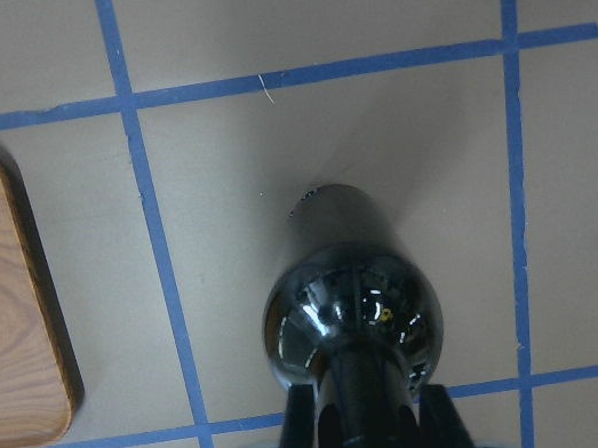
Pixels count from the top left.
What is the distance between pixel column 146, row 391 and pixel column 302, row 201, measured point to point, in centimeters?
18.4 centimeters
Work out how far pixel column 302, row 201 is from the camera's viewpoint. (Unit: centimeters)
34.1 centimeters
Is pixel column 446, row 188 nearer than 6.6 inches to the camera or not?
No
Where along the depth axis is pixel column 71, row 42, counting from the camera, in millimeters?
328 millimeters
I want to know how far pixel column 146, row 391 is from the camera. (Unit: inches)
15.4 inches
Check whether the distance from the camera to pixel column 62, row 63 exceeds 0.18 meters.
Yes
